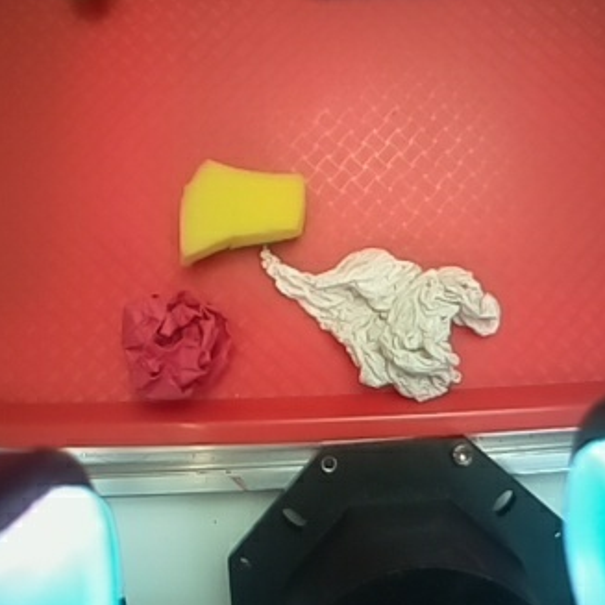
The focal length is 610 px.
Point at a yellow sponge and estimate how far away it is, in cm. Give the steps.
Position in the image: (241, 208)
Opposite edges: (180, 212), (304, 212)
Size in the image = 304 − 180 = 124 px
True size ≈ 5.4 cm
Distance from the camera = focal length × true size / size in the image = 610 × 5.4 / 124 = 26.6 cm
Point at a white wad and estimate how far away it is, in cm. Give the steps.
Position in the image: (393, 313)
Opposite edges: (359, 377), (388, 255)
Size in the image = √((388 − 359)² + (377 − 255)²) = 125 px
True size ≈ 5.6 cm
Distance from the camera = focal length × true size / size in the image = 610 × 5.6 / 125 = 27.3 cm
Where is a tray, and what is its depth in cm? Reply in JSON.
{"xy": [581, 65], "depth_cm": 31.7}
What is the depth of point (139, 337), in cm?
24.9
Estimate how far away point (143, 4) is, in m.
0.31
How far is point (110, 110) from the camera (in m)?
0.30
